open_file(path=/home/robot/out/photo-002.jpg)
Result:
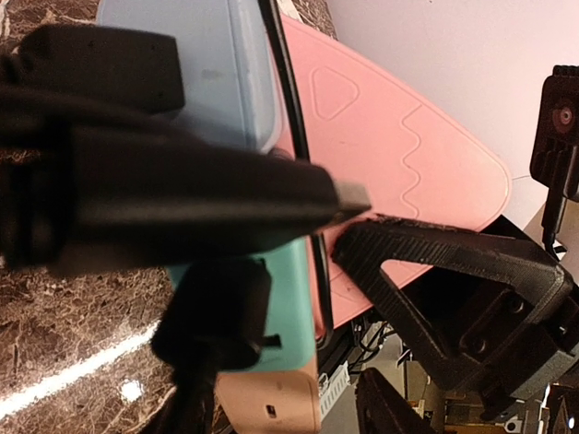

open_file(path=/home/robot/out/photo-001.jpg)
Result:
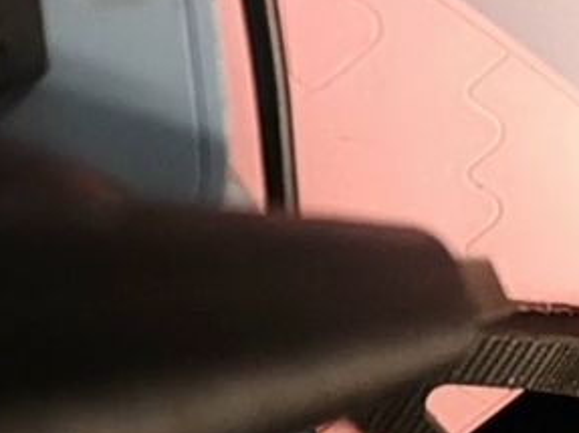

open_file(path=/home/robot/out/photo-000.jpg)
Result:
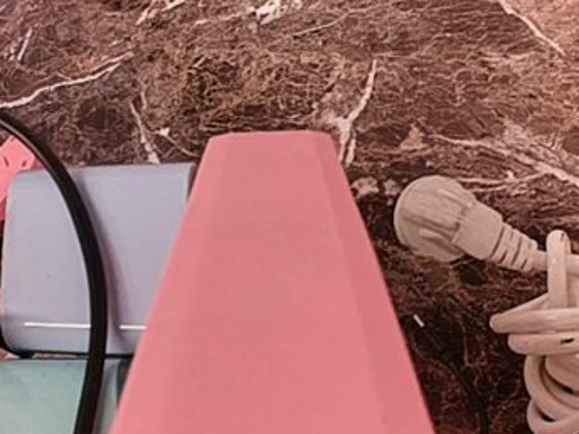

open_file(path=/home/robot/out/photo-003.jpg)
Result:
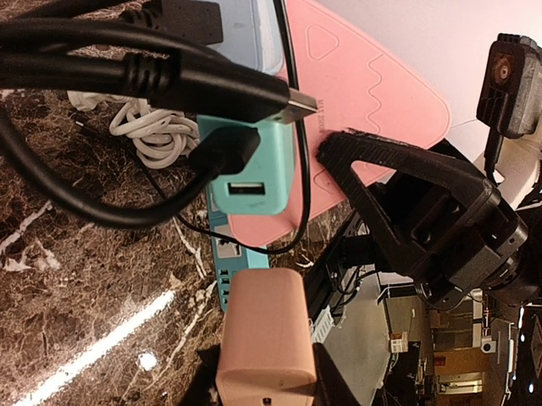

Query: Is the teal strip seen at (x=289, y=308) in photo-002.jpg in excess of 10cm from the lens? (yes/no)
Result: no
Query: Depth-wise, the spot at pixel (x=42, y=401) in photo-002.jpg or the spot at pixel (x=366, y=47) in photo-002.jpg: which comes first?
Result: the spot at pixel (x=42, y=401) in photo-002.jpg
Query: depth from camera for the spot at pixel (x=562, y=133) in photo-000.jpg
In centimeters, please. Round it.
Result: roughly 26cm
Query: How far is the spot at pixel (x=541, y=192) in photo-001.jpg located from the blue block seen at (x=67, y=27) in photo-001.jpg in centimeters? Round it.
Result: roughly 8cm
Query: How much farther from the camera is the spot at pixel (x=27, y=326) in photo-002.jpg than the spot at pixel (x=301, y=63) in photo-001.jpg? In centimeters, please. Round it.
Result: 4cm
